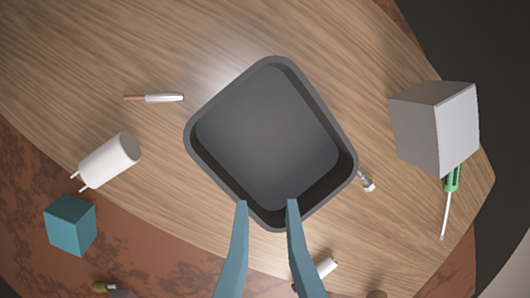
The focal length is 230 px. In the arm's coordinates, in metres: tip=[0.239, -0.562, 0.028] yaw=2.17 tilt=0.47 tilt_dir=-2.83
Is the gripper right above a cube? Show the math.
Cube: pixel (436, 124)
Spot straight below the gripper: (253, 168)
Error right in the image ≈ 0.114 m
Error up in the image ≈ 0.037 m
Image right, in the arm's axes = (cos(yaw), sin(yaw)) = (cos(2.17), sin(2.17)) = (-0.564, 0.826)
Image up, in the arm's axes = (-sin(yaw), cos(yaw)) = (-0.826, -0.564)
Move = error right × image right + error up × image up = 0.114 × (-0.564, 0.826) + 0.037 × (-0.826, -0.564) = (-0.095, 0.073) m
Target = tip + move = (0.239, -0.562) + (-0.095, 0.073) = (0.144, -0.489) m
Length of the move = √((-0.095)² + 0.073²) = 0.120 m
Lined up (within 0.02 m)? 0.120 ≥ 0.02, so no
